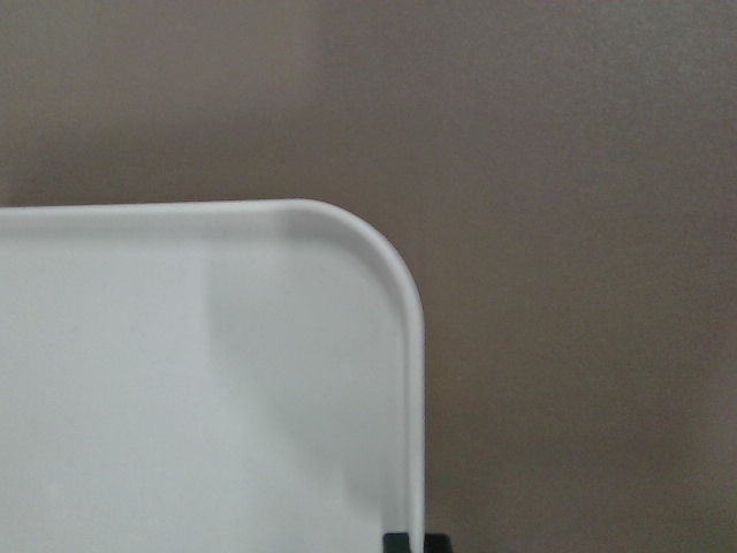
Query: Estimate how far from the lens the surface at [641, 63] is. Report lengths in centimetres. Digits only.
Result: 18.8
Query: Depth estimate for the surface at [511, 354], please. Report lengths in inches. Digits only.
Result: 8.4
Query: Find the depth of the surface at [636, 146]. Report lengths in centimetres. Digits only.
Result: 19.1
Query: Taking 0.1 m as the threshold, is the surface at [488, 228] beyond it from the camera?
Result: yes
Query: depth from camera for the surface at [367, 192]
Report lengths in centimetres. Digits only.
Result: 22.4
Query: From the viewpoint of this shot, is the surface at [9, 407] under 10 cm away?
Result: no
